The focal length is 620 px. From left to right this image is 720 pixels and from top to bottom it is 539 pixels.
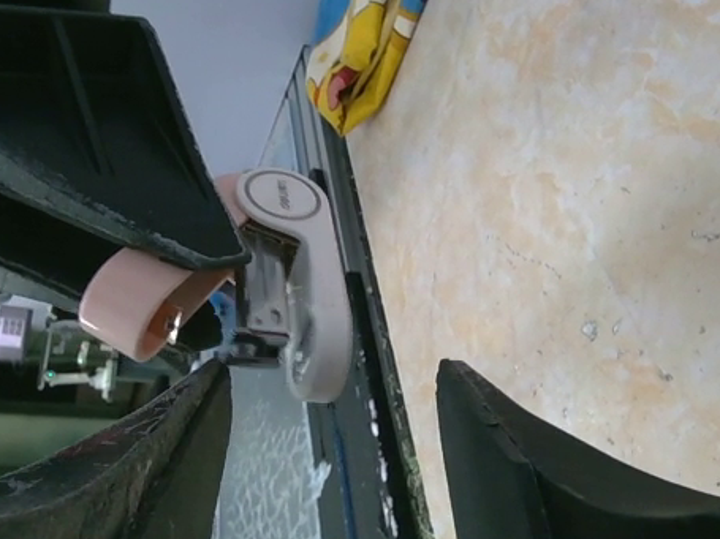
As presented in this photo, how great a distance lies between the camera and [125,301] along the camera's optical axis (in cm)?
13.1

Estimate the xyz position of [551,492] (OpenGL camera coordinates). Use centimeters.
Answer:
(2.2, -2.6, -7.2)

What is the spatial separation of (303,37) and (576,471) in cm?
75.7

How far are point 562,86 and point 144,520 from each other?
29.2 cm

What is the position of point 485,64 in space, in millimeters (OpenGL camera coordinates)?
(76, 126, -382)

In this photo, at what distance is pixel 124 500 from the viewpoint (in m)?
0.07

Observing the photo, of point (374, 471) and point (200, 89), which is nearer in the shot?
point (374, 471)

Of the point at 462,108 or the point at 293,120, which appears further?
the point at 293,120

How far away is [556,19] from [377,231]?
21.7cm

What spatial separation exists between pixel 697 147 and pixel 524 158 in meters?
0.11

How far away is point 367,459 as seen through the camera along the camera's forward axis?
44.9 centimetres

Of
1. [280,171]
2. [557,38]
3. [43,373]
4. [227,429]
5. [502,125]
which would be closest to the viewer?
[227,429]

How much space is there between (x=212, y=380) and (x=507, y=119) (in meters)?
0.28

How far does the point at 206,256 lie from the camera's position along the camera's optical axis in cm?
13.6

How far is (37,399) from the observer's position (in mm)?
4091

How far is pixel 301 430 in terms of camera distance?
0.57m

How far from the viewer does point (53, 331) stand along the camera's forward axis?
132.96 inches

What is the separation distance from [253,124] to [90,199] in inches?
29.21

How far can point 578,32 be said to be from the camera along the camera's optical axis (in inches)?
12.06

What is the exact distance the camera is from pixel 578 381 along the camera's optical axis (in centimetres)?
27.4

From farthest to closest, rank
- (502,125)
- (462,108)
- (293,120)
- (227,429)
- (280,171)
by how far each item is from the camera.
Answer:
(293,120)
(462,108)
(502,125)
(280,171)
(227,429)

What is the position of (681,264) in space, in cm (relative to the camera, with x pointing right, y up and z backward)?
(12.1, 0.2, -23.4)

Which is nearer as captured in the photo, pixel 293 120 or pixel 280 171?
pixel 280 171
